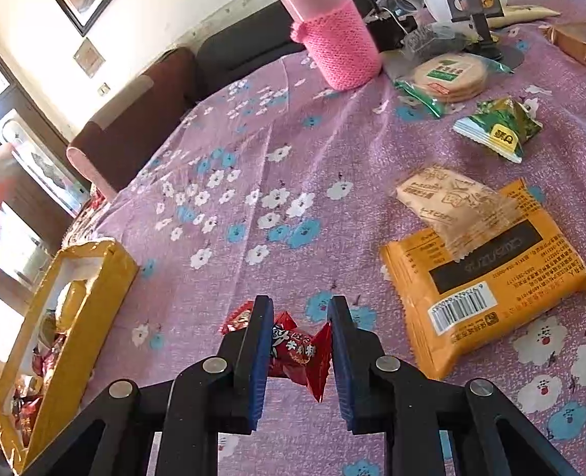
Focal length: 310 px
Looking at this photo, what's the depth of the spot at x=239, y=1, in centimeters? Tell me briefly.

About 134.8 cm.

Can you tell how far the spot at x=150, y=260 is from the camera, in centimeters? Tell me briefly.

About 33.1 cm.

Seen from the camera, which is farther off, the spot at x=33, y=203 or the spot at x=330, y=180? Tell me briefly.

The spot at x=33, y=203.

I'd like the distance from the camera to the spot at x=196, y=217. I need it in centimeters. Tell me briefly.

33.4 cm, roughly.

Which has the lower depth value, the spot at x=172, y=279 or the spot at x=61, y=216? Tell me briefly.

The spot at x=172, y=279 is closer.

